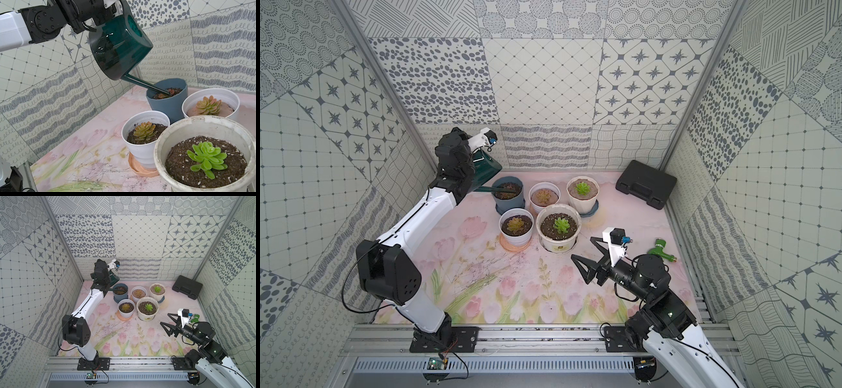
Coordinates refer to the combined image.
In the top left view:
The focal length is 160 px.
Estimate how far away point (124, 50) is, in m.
0.455
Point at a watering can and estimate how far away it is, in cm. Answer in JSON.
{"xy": [121, 47], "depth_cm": 45.4}
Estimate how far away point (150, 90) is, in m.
0.575
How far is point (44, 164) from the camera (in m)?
0.666
